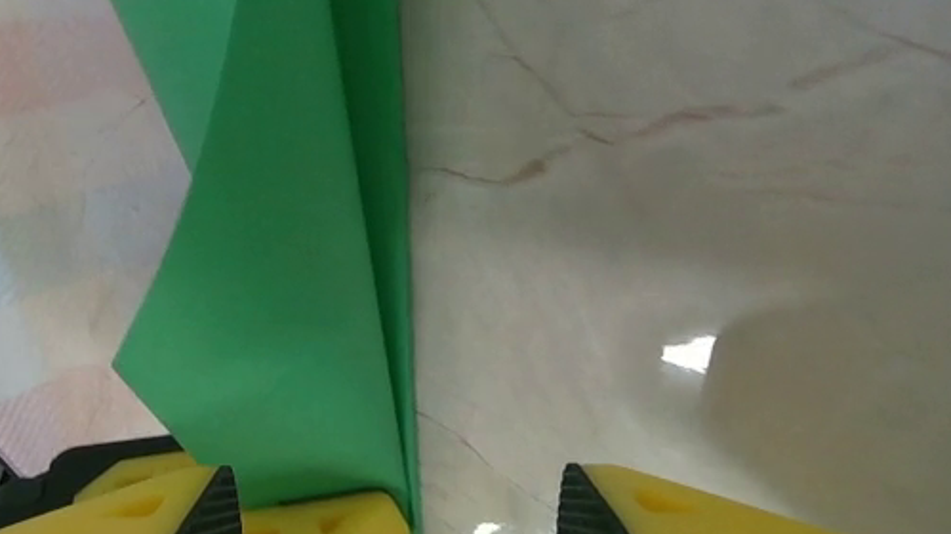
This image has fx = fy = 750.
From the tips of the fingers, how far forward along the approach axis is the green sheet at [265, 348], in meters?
0.033 meters.

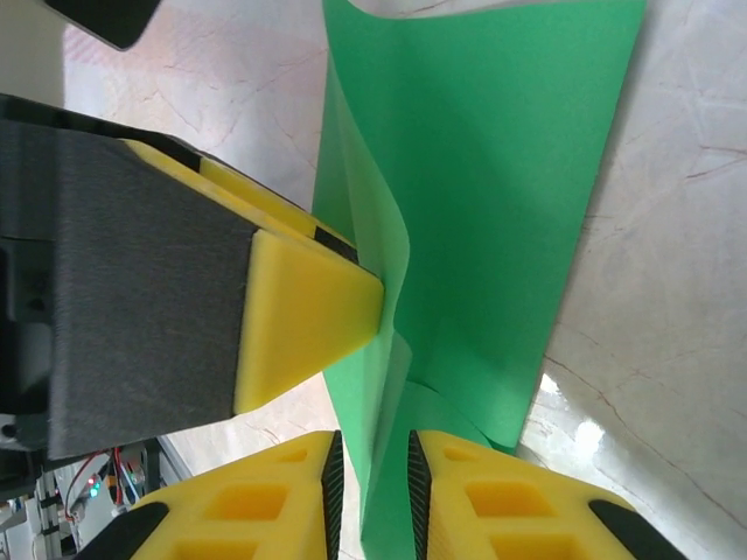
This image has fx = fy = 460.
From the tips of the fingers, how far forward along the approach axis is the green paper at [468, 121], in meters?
0.048 meters.

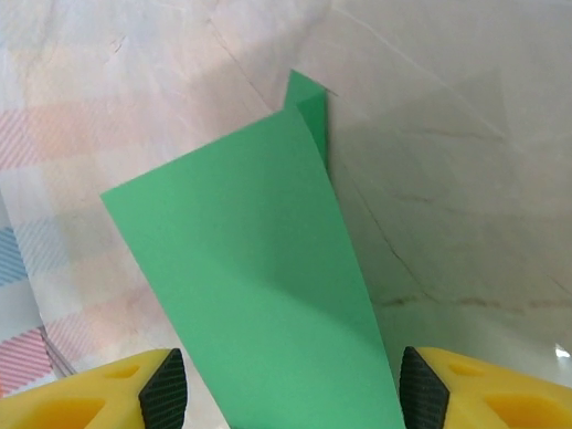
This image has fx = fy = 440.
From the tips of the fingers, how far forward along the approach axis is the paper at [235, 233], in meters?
0.032 meters.

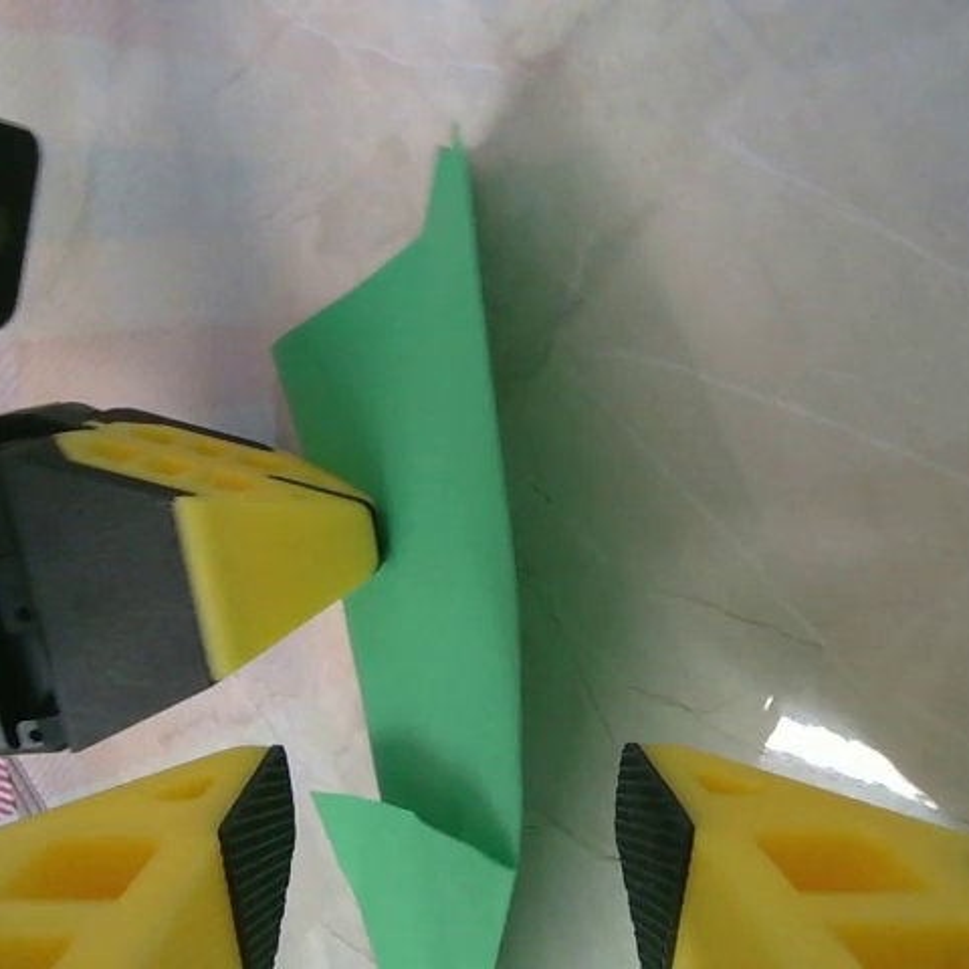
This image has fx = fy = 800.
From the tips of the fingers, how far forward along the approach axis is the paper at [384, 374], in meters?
0.077 meters.

